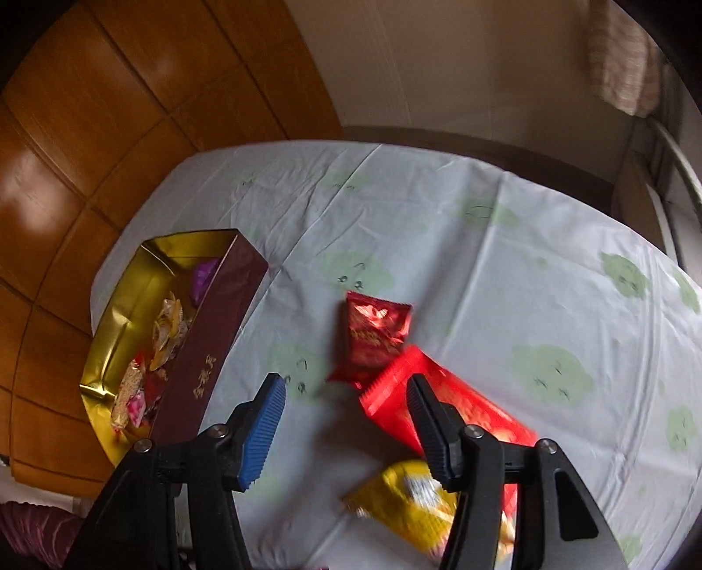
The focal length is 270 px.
**Depth order question: does the point at [398, 372] come after the point at [363, 156] going away from the camera? Yes or no?**
No

**What's the z-distance of the point at [374, 83] from the camera in inches?**
Approximately 36in

**the camera and the point at [464, 326] less than 3.1in apart? Yes or no?**
No

**How far back from the lens is the point at [509, 240] in inches?**
Approximately 8in

**What depth would a depth sensor at the camera report for the point at [404, 503] in inches?**
Approximately 4in

**What is the depth value of the point at [168, 260] in inches?**
Approximately 14in

